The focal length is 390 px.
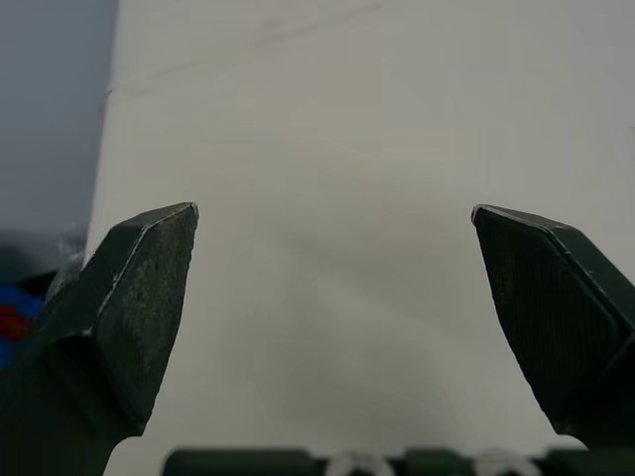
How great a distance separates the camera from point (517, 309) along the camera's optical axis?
78mm

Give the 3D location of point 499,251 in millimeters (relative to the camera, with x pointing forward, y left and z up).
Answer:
(87, -41, -3)

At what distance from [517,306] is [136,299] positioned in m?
0.073

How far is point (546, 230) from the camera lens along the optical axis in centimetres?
7.1

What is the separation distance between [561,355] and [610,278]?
0.015 meters

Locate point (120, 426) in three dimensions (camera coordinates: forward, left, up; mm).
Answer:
(65, 34, -32)

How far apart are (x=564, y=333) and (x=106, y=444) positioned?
0.258 ft

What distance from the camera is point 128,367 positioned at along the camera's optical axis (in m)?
0.062

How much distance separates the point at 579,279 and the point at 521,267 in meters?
0.015

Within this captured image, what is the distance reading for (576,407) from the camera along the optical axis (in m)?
0.063

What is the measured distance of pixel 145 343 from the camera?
0.067m

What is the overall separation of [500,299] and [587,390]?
0.027 metres

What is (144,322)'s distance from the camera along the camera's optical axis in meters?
0.067

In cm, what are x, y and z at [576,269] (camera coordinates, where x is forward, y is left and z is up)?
(6.3, -4.3, -0.5)

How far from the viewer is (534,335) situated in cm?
7.3

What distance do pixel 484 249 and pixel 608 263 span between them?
0.101 feet

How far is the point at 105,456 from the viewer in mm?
62

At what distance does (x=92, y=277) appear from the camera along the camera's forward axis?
61 mm
